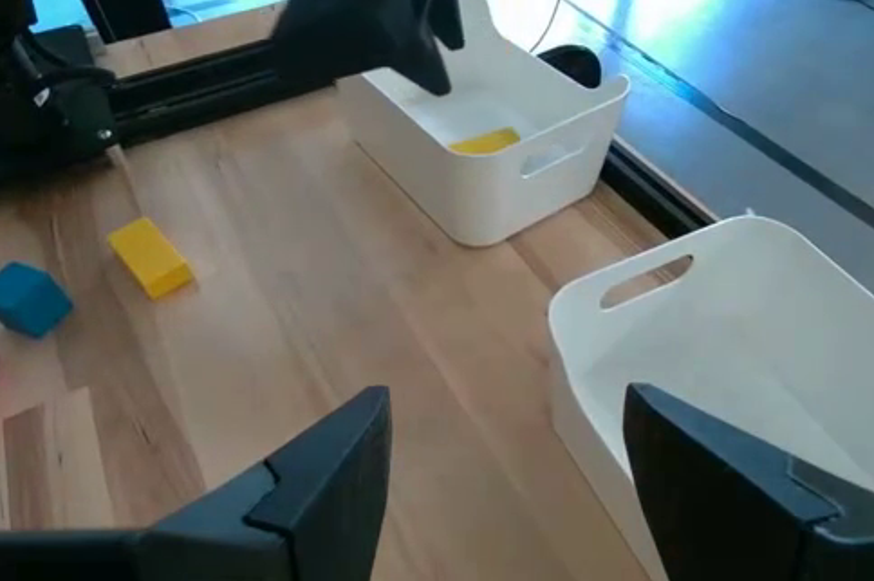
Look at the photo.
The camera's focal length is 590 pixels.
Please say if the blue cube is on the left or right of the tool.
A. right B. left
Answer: B.
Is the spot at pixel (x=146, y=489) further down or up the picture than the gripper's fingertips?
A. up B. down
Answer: B.
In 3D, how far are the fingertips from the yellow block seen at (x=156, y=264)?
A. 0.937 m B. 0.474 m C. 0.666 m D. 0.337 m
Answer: D.
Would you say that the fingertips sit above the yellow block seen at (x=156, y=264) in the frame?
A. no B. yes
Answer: A.
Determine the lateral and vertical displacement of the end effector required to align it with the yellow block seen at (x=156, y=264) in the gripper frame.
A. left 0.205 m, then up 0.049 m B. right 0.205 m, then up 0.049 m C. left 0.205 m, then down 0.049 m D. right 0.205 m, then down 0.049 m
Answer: C.
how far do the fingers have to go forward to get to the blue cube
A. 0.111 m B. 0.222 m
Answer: B.
